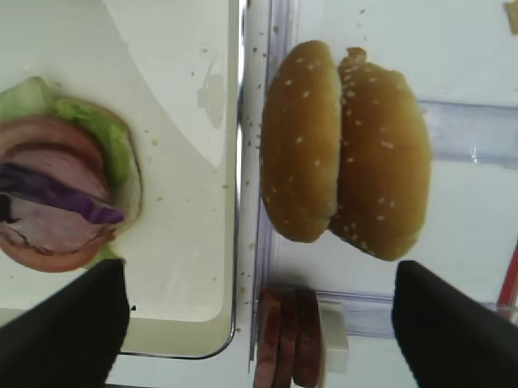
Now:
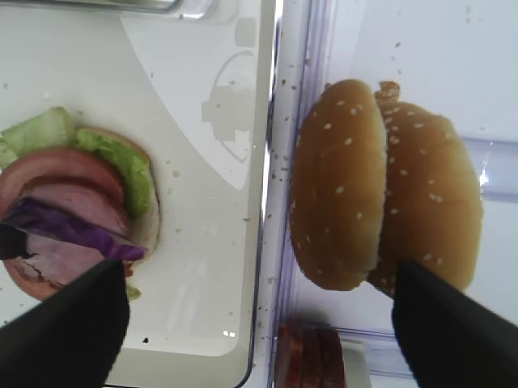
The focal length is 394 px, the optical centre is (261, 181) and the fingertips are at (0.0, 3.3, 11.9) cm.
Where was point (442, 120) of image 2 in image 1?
[394, 74]
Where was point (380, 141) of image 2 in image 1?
[334, 92]
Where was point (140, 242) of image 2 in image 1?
[122, 209]
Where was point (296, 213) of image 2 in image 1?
[264, 169]
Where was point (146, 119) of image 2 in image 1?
[123, 89]
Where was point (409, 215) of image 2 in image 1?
[363, 162]
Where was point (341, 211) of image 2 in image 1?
[301, 160]
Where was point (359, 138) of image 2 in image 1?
[316, 91]
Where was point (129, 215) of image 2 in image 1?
[109, 182]
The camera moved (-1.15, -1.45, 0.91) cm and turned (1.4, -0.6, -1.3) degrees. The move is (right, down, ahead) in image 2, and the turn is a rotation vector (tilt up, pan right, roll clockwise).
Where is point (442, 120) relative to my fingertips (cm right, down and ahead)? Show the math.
Same point in image 1: (394, 74)
Lens distortion: small
With the camera's turn undone = (394, 74) rotated by (-1.4, 0.6, 1.3) degrees = (400, 87)
Parallax in x = 400 - 442 = -42 px
Pixels from centre = 400 - 261 = 139 px
Depth = (focal length * move right - pixels from centre * move ahead) / parallax = (394 * (-1.15) - 139 * 0.91) / (-42) = (-453.1 - 126.49) / (-42) = -579.59 / (-42) = 13.8 cm
Right of the camera = (x - centre x) * depth / focal length = (442 - 261) * 13.8 / 394 = 6.3 cm
Down from the camera = (y - centre y) * depth / focal length = (120 - 181) * 13.8 / 394 = -2.1 cm
From the fingertips = (right, down, depth) - fingertips = (6.3, -2.1, 13.8) - (0.0, 3.3, 11.9) = (6.3, -5.4, 1.9) cm
Between the fingers? no
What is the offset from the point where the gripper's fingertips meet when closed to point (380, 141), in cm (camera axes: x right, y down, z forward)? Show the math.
Same point in image 1: (334, 92)
Lens distortion: small
With the camera's turn undone = (334, 92) rotated by (-1.4, 0.6, 1.3) degrees = (340, 104)
Parallax in x = 340 - 380 = -40 px
Pixels from centre = 340 - 261 = 79 px
Depth = (focal length * move right - pixels from centre * move ahead) / parallax = (394 * (-1.15) - 79 * 0.91) / (-40) = (-453.1 - 71.89) / (-40) = -524.99 / (-40) = 13.1 cm
Right of the camera = (x - centre x) * depth / focal length = (380 - 261) * 13.1 / 394 = 4.0 cm
Down from the camera = (y - centre y) * depth / focal length = (141 - 181) * 13.1 / 394 = -1.3 cm
From the fingertips = (right, down, depth) - fingertips = (4.0, -1.3, 13.1) - (0.0, 3.3, 11.9) = (4.0, -4.6, 1.2) cm
Between the fingers? no
